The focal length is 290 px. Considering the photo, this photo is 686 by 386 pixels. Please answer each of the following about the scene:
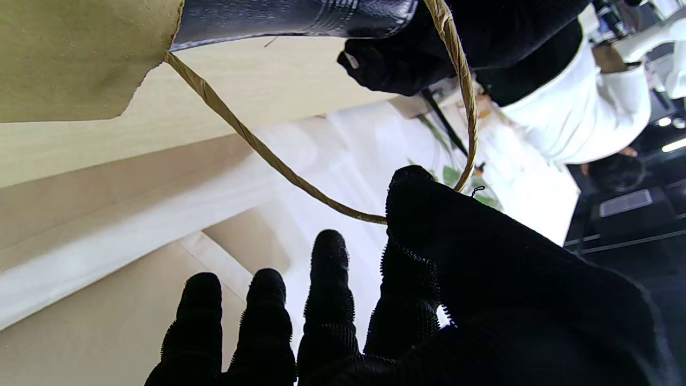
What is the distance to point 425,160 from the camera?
0.922 metres

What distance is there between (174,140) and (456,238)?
1.630 feet

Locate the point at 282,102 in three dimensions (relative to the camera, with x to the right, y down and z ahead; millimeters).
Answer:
(-91, -172, 544)

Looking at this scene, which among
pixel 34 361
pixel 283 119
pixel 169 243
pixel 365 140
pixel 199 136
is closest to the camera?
pixel 34 361

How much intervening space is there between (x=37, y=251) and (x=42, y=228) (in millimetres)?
28

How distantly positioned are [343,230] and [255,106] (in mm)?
288

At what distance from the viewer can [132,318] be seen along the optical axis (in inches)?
13.95

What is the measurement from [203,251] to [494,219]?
43.5 cm

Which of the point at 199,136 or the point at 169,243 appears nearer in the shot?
the point at 169,243

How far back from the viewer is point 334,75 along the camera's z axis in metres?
0.554

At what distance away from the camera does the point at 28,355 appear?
29.5cm

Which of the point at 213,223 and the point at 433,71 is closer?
the point at 433,71

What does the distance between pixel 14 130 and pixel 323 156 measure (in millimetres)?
490

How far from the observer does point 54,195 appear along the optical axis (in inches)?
14.38

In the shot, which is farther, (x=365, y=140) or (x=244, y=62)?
(x=365, y=140)

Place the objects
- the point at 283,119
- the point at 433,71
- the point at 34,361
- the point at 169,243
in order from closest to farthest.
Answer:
the point at 433,71 → the point at 34,361 → the point at 169,243 → the point at 283,119

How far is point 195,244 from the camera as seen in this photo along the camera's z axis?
1.410ft

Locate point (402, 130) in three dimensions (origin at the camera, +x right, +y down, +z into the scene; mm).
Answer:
(226, -206, 933)

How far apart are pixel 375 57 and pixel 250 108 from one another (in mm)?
361

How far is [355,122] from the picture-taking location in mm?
812

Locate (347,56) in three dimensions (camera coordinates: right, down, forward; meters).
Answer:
(0.010, -0.091, 0.192)

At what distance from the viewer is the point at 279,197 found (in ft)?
1.806

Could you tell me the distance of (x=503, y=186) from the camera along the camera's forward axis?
1.212m
